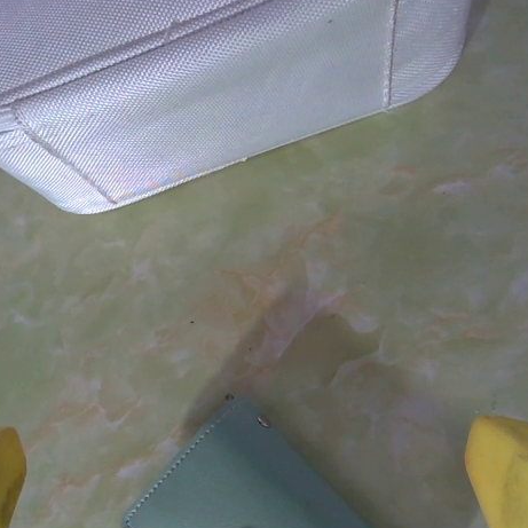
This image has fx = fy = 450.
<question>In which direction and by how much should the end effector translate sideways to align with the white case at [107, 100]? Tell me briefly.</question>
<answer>Taken left-right from the claw, the white case at [107, 100] is located 5.4 cm left.</answer>
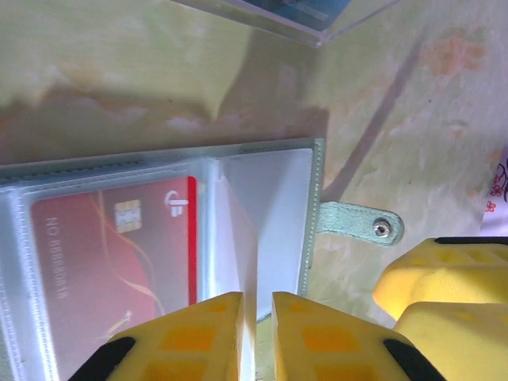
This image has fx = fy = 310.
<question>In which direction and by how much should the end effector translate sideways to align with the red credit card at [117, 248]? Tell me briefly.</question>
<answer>Taken left-right from the claw, the red credit card at [117, 248] is located 4.8 cm left.</answer>
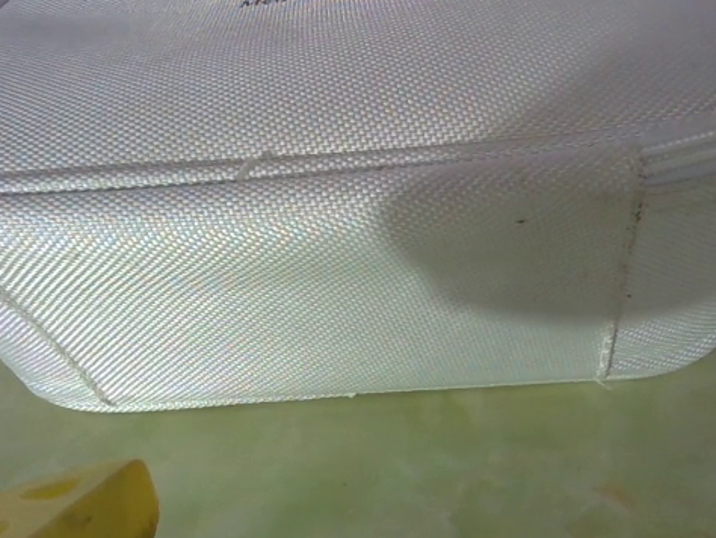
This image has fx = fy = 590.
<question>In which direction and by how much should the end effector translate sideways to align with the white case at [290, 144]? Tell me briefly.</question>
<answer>Taken left-right from the claw, the white case at [290, 144] is located 3.3 cm left.</answer>
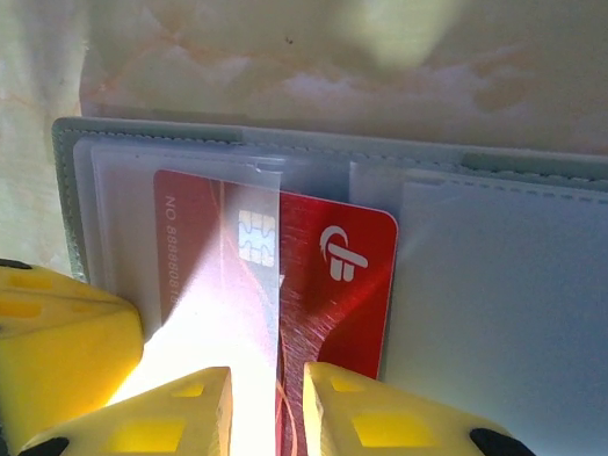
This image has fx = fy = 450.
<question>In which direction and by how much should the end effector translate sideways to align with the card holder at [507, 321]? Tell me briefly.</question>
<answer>Taken left-right from the claw, the card holder at [507, 321] is located 4.0 cm right.</answer>
